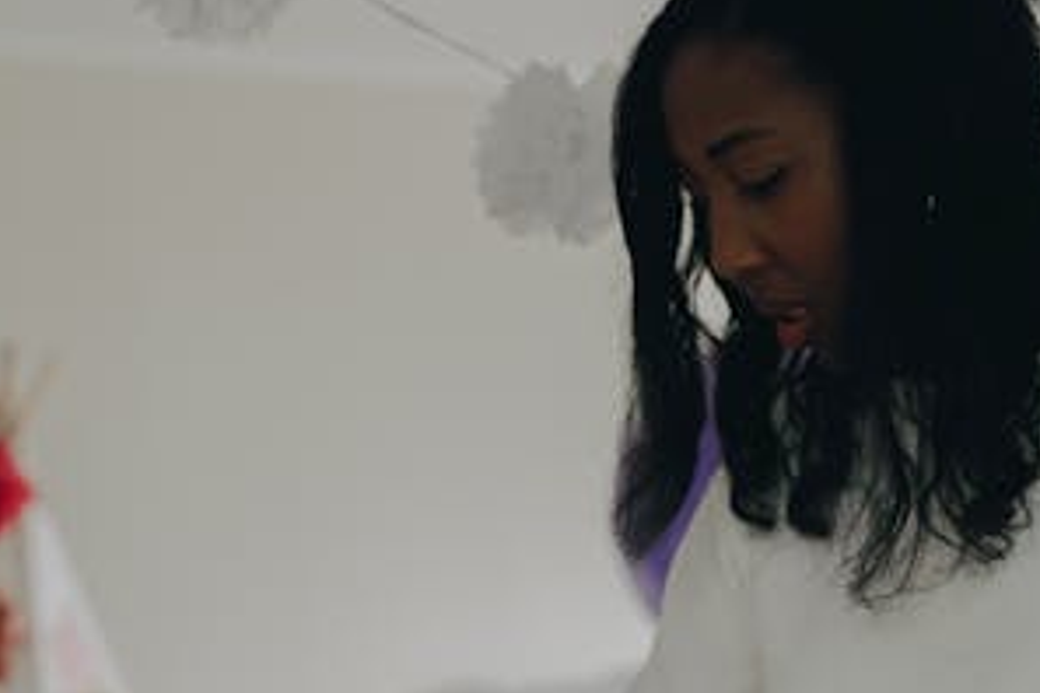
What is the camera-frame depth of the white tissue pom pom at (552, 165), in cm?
219.7
